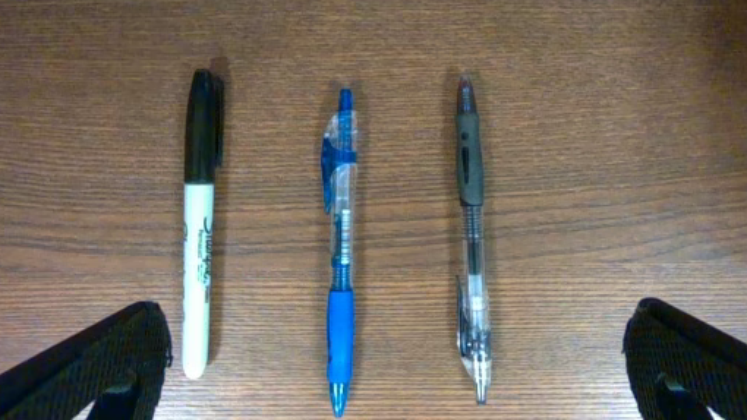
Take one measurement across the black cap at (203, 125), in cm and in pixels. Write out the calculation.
Real size ≈ 4.9 cm
Edges: (202, 182), (205, 71)
Size in pixels = √((205 − 202)² + (182 − 71)²) = 111 px
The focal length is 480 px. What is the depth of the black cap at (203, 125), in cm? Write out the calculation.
Distance = focal length × real size ÷ size in pixels = 480 × 4.9 ÷ 111 = 21.2 cm
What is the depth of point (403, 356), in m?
0.215
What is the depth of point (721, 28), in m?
0.217
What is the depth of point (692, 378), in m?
0.075
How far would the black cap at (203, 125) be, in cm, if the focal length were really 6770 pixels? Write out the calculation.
Distance = focal length × real size ÷ size in pixels = 6770 × 4.9 ÷ 111 = 298.9 cm
